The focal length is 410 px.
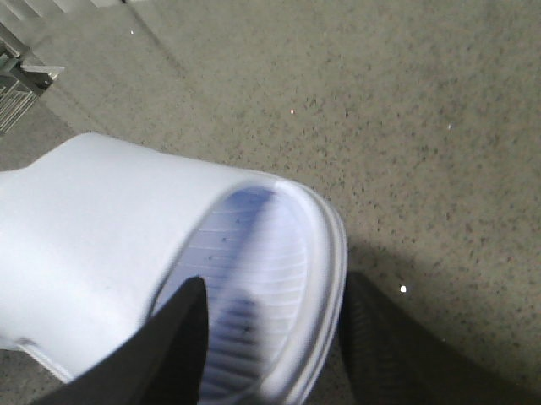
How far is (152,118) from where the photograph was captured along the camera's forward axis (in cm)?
50.2

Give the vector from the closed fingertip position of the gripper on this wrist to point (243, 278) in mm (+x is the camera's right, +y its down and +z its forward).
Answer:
(-11, -4, 20)

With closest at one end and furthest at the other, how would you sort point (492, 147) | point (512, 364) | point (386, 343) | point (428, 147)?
point (386, 343) → point (512, 364) → point (492, 147) → point (428, 147)

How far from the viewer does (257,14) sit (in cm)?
53.7

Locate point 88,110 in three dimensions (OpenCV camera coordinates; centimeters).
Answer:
(-26.8, -12.1, 60.3)

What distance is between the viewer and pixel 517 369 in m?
0.196

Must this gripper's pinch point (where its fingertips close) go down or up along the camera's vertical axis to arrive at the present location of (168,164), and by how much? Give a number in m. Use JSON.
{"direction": "up", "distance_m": 0.042}

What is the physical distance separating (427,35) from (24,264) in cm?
35.5

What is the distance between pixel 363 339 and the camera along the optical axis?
0.307 ft

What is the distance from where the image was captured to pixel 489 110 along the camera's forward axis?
0.290 m

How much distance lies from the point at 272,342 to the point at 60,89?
72.6 cm

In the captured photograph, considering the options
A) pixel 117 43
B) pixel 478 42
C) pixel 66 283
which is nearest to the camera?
pixel 66 283

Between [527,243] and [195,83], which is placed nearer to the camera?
[527,243]

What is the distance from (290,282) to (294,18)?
1.410 feet

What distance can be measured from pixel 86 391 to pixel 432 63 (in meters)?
0.348

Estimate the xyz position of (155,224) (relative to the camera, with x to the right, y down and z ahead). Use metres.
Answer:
(-0.036, 0.009, 0.124)

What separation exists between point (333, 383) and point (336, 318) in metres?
0.139

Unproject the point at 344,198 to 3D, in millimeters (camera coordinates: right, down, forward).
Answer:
(52, 4, 301)

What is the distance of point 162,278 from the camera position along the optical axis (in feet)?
0.365

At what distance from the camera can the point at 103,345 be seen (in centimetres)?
10.8

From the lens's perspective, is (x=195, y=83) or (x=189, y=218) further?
(x=195, y=83)

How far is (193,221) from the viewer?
0.395 ft

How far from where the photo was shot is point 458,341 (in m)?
0.215

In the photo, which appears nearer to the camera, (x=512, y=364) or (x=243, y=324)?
(x=243, y=324)

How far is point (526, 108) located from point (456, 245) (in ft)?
0.367

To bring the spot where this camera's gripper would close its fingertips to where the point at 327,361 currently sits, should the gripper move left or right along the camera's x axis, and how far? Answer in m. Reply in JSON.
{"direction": "right", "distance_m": 0.030}

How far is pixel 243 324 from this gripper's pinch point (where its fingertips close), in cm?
1.6
